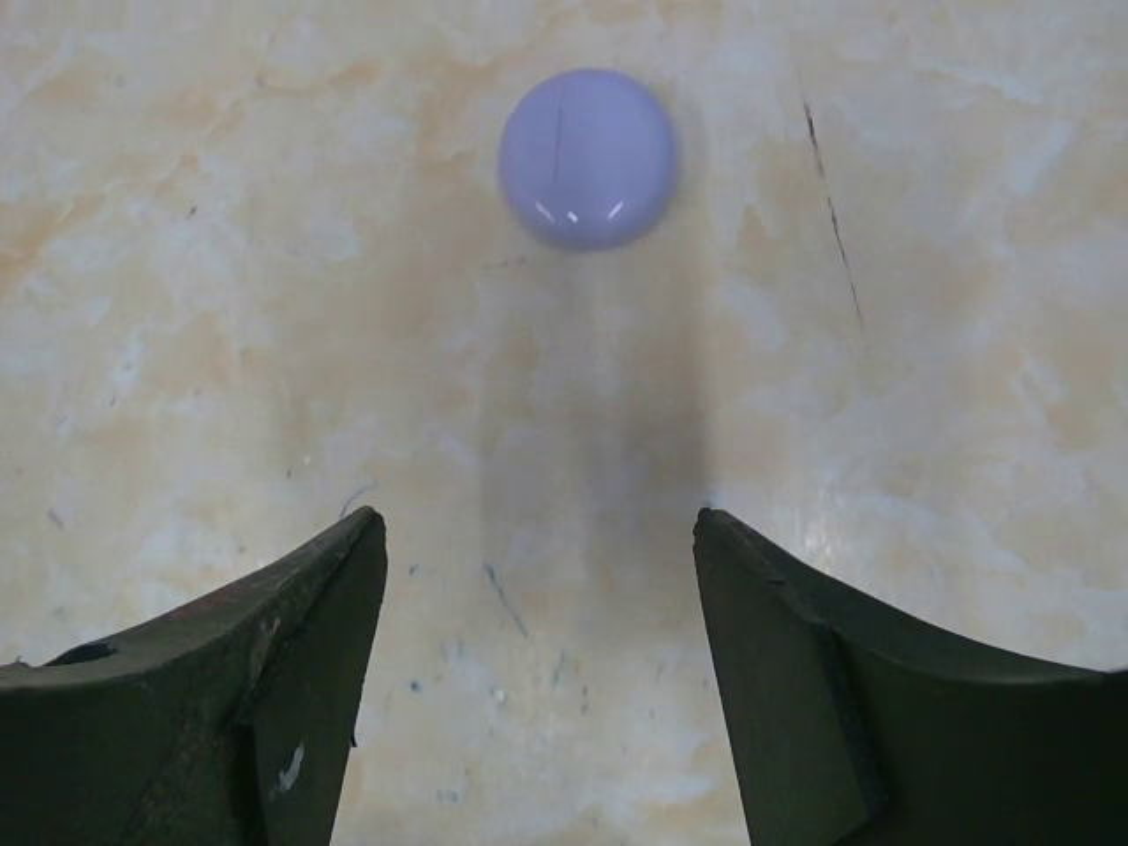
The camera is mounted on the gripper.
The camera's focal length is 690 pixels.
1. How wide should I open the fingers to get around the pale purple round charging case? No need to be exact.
49 mm.
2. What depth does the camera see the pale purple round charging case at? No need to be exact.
184 mm.
